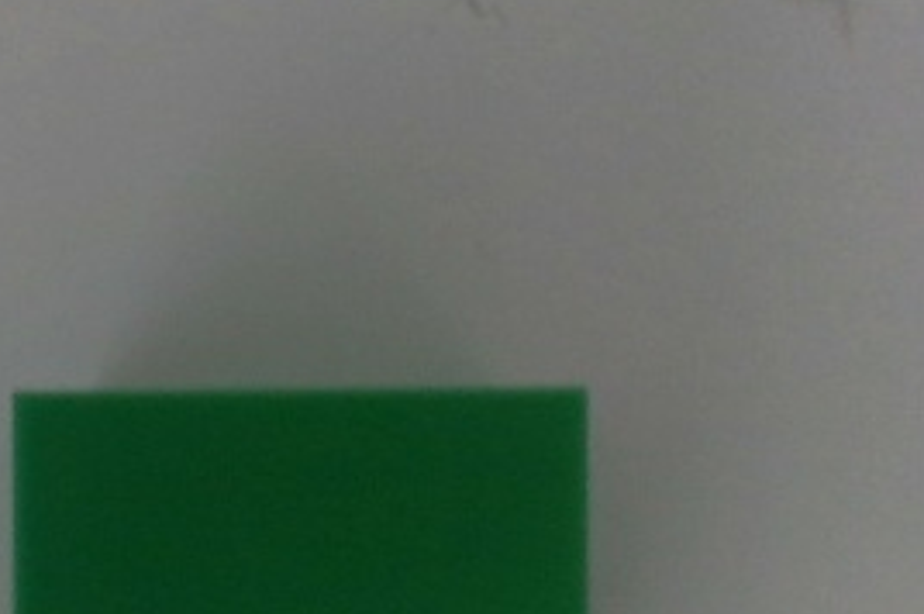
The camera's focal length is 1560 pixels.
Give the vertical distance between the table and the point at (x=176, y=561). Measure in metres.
Its height is 0.043 meters.
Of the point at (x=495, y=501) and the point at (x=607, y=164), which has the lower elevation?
The point at (x=607, y=164) is lower.
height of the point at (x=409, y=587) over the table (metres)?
Its height is 0.043 meters.
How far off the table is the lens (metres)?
It's 0.182 meters up.
